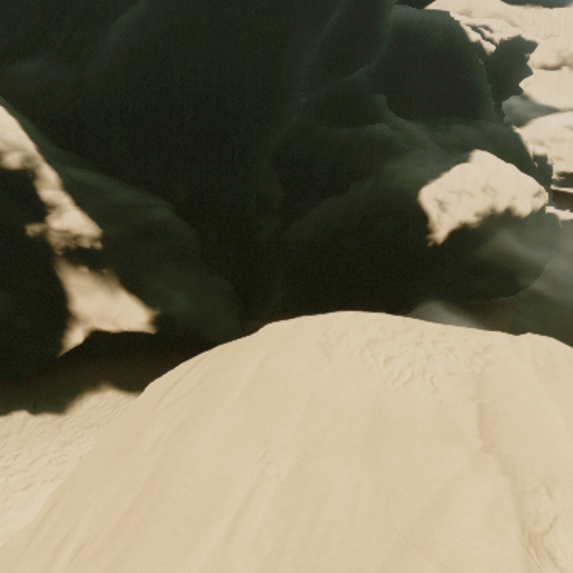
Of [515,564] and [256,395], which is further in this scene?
[256,395]

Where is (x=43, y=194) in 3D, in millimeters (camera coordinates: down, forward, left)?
(-4672, 24491, 11965)

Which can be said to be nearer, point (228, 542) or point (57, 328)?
point (228, 542)

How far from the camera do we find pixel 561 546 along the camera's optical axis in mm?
4747

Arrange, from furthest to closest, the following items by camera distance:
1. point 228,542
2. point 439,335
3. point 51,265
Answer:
point 51,265
point 439,335
point 228,542

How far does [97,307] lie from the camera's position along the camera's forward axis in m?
24.2

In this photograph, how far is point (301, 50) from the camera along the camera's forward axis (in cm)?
3018

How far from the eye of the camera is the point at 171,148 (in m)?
32.1

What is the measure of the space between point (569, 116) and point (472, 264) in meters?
48.3

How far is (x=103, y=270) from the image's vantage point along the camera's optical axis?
81.7ft

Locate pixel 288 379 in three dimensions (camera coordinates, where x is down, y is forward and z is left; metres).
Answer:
(1.50, 8.52, -0.05)

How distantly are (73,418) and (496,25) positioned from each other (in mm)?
56264

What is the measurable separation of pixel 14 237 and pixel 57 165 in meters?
5.02

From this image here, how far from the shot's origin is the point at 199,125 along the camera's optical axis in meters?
31.8

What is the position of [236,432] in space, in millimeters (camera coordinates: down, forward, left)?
(2206, 8107, 765)

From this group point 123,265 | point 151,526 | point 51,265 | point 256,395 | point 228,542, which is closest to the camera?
point 228,542

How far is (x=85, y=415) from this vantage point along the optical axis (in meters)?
22.5

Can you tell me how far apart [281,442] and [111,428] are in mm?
4100

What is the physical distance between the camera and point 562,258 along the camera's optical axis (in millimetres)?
50486

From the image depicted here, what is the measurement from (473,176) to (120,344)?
69.8ft

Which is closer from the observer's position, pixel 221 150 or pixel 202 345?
pixel 202 345

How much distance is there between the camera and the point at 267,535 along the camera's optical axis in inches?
239

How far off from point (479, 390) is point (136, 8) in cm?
3189
